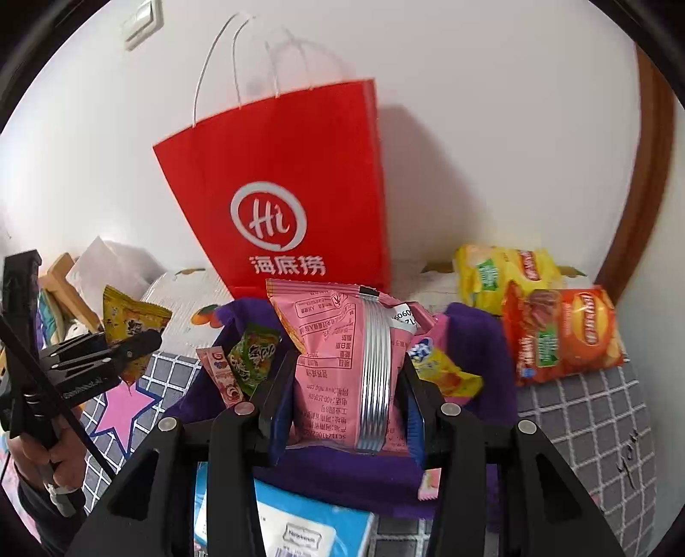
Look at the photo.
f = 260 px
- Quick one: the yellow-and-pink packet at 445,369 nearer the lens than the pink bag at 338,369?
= no
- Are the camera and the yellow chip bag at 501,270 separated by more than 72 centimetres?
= no
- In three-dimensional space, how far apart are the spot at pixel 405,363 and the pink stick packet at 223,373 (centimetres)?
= 24.3
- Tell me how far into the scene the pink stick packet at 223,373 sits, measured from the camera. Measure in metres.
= 0.266
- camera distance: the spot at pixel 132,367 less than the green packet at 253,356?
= yes
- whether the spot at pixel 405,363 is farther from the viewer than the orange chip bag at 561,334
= no
